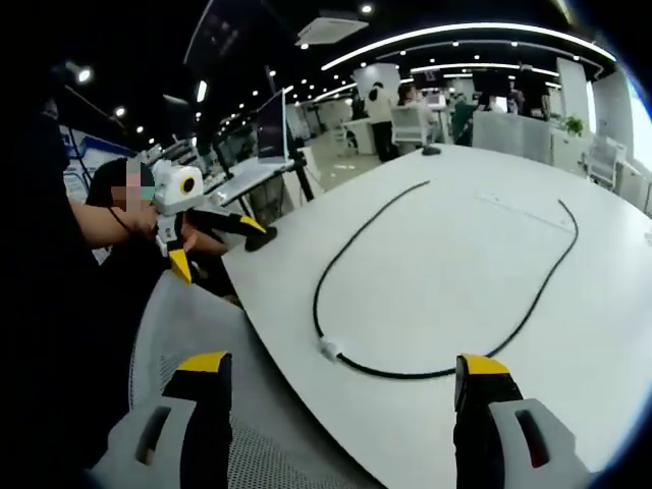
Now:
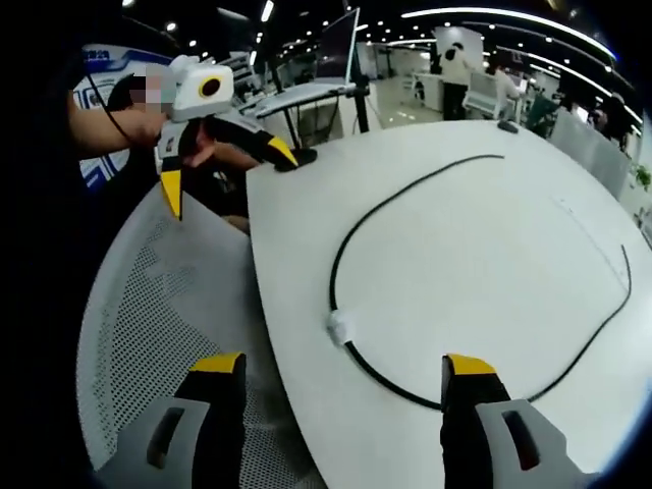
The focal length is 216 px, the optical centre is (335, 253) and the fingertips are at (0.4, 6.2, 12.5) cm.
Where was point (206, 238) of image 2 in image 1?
[210, 314]
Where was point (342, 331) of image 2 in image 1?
[332, 348]
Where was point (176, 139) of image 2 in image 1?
[172, 228]
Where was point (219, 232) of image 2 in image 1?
[218, 308]
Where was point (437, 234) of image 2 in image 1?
[390, 261]
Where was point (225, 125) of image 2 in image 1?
[204, 214]
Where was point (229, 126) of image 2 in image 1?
[207, 214]
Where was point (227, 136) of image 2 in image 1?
[207, 222]
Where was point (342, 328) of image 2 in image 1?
[332, 345]
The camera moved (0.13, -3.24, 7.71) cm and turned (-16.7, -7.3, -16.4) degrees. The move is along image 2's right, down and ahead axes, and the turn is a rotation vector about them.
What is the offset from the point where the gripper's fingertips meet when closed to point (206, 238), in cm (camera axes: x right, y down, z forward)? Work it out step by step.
In image 1: (210, 314)
Lens distortion: too large to triangulate
Depth by eye ≈ 24.4 cm
Right of the camera ≈ -16.8 cm
Down from the camera ≈ -1.9 cm
From the fingertips = (right, down, depth) - fingertips = (-16.8, -1.9, 24.4) - (0.4, 6.2, 12.5) = (-17.2, -8.1, 11.9) cm
Would the fingertips close on that exact spot? no
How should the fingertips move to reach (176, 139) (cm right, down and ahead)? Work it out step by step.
In image 1: (172, 228)
Lens distortion: too large to triangulate
Depth by eye ≈ 15.6 cm
Right of the camera ≈ -16.7 cm
Down from the camera ≈ -12.0 cm
From the fingertips = (right, down, depth) - fingertips = (-16.7, -12.0, 15.6) - (0.4, 6.2, 12.5) = (-17.1, -18.2, 3.1) cm
Would the fingertips close on that exact spot? no
